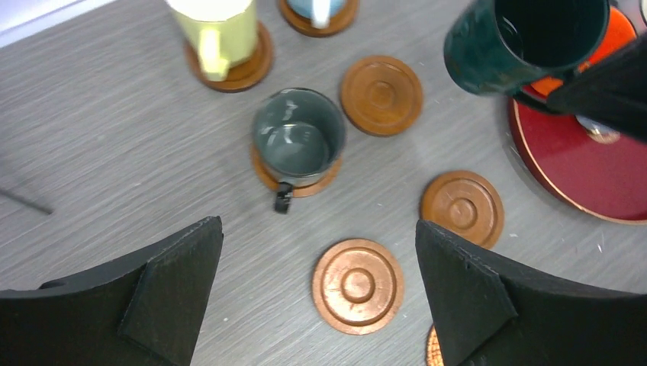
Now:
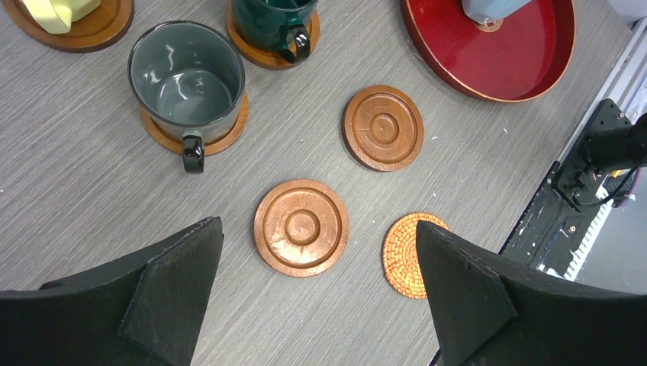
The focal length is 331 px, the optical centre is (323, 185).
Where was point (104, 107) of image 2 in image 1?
[226, 137]
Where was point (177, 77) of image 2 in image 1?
[288, 126]
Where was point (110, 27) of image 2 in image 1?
[249, 78]
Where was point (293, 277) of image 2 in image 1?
[336, 329]
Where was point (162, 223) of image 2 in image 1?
[241, 244]
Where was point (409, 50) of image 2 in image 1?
[506, 144]
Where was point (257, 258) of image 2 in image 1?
[309, 300]
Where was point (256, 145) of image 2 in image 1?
[337, 198]
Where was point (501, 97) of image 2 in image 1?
[601, 211]
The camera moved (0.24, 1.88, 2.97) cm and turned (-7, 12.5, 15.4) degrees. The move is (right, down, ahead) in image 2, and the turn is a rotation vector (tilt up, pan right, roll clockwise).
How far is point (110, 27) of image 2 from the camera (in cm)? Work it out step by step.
In image 1: (249, 78)
Lens distortion: small
Corrected for the turn = (249, 78) rotated by (7, -12.5, -15.4) degrees = (127, 57)
Parallax in y = 57 − 27 = 30 px
Pixels from centre = 57 − 185 = -128 px
Depth = (focal length × move down − pixels from centre × move ahead) ÷ parallax = (331 × 1.88 − (-128) × 2.97) ÷ 30 = (622.28 − (-380.16)) ÷ 30 = 1002.44 ÷ 30 = 33.4 cm
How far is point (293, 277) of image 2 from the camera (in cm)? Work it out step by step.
In image 1: (336, 329)
Lens distortion: small
Corrected for the turn = (336, 329) rotated by (7, -12.5, -15.4) degrees = (296, 285)
Parallax in y = 285 − 277 = 8 px, too small to triangulate
Depth ≈ 36.2 cm
